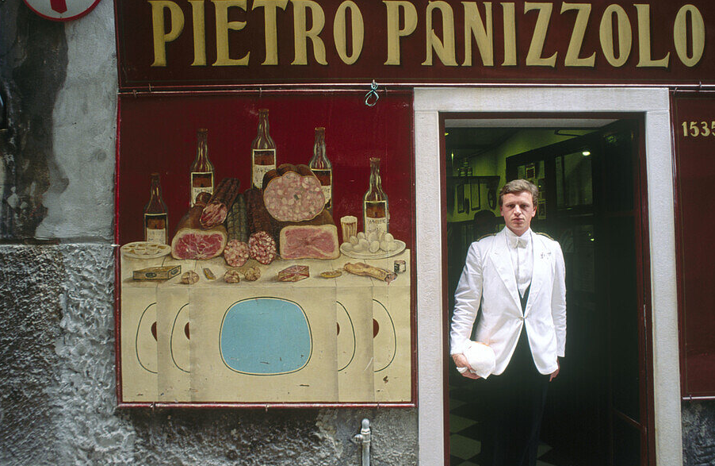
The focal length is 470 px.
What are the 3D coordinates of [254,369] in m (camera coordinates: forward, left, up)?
(3.03, 0.66, -0.86)

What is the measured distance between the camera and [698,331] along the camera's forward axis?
3155mm

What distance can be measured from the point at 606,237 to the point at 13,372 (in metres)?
4.11

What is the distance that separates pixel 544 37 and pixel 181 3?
2379 mm

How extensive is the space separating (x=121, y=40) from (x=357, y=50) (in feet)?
5.04

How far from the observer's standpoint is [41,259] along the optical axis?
118 inches

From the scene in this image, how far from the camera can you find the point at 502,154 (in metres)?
6.06

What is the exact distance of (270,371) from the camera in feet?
9.95

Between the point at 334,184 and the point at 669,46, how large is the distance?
238 centimetres

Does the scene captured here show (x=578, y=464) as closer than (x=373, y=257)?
No

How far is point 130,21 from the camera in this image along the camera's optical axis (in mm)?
2985

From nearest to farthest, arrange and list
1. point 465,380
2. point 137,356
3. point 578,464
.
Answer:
point 137,356 → point 578,464 → point 465,380

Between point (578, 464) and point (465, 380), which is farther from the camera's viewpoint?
point (465, 380)

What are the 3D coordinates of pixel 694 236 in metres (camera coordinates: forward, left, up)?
(3.15, -2.18, -0.02)

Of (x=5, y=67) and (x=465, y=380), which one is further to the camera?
(x=465, y=380)

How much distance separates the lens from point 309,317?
304 centimetres

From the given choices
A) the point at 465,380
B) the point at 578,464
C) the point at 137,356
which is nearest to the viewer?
the point at 137,356

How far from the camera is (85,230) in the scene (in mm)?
3026

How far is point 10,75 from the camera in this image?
3.03 meters

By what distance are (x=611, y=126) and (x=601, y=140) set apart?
13 cm

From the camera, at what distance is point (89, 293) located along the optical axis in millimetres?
3013

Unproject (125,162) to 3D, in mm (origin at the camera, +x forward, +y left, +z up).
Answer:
(3007, 1501, 457)

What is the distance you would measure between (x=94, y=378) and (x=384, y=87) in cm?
264
